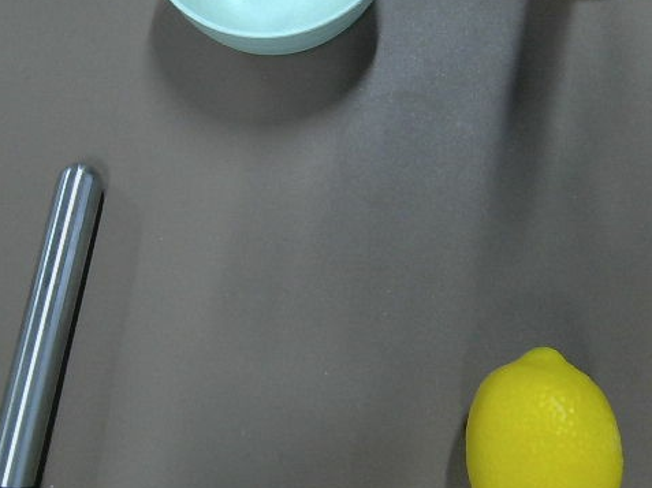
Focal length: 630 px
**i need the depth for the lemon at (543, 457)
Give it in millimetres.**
In camera coordinates, the lemon at (543, 457) has a depth of 261 millimetres.

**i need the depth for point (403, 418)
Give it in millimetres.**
In camera coordinates, point (403, 418) has a depth of 325 millimetres.

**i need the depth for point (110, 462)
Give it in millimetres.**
In camera coordinates, point (110, 462) has a depth of 324 millimetres.

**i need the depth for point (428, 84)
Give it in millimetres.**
In camera coordinates, point (428, 84) has a depth of 366 millimetres.

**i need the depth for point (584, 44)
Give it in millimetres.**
In camera coordinates, point (584, 44) has a depth of 367 millimetres.

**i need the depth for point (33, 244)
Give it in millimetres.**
In camera coordinates, point (33, 244) has a depth of 352 millimetres.

